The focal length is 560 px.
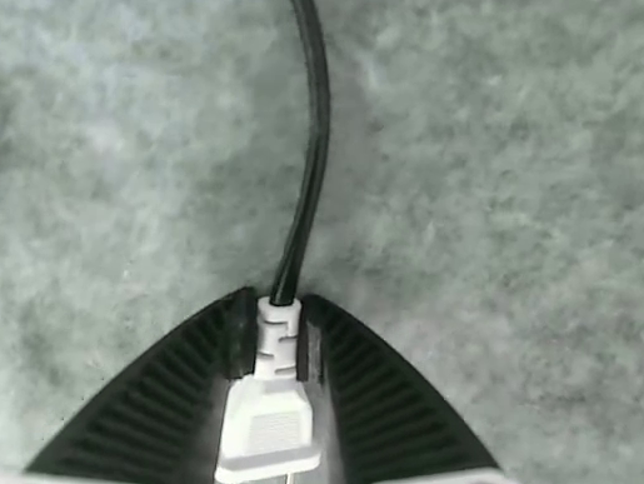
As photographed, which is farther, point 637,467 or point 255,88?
point 637,467

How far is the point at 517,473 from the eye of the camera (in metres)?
0.141

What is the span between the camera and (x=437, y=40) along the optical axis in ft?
0.308

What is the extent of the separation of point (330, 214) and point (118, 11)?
51mm

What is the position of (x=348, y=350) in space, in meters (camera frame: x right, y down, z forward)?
(0.005, 0.020, 0.106)

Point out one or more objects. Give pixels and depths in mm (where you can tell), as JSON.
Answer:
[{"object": "black cord", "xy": [319, 108]}, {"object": "white two-prong plug", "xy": [268, 422], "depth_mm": 119}]

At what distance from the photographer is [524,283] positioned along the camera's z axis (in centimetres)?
11.6

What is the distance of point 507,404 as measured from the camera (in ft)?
0.430

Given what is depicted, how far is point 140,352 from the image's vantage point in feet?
0.412

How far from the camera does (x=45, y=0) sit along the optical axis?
92 millimetres

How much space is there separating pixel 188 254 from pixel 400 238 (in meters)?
0.043

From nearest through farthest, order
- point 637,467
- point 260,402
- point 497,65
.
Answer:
point 497,65 < point 260,402 < point 637,467

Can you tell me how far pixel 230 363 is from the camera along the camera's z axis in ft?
0.357

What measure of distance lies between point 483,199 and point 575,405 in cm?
5.8

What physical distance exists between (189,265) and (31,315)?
3.7 cm

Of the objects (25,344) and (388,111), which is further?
(25,344)

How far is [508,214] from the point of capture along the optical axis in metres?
0.109

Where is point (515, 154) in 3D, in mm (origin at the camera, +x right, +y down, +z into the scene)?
(35, -16, 103)
